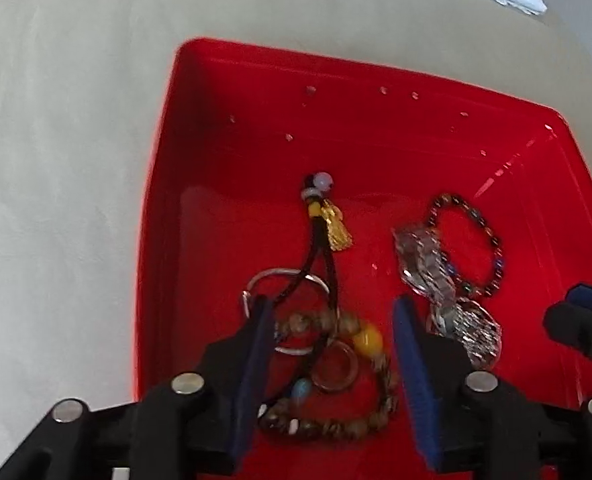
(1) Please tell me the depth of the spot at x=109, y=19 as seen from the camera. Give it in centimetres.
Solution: Approximately 25.4 centimetres.
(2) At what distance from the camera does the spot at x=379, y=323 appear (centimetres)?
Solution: Approximately 21.3 centimetres.
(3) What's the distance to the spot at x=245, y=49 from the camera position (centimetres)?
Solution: Approximately 18.5 centimetres.
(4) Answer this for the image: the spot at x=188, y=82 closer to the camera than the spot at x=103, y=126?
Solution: Yes.
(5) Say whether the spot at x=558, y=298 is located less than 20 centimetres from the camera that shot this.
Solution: No.
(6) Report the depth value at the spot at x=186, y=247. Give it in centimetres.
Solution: Approximately 20.4 centimetres.
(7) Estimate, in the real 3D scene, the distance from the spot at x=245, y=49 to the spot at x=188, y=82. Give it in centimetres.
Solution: Approximately 3.3 centimetres.
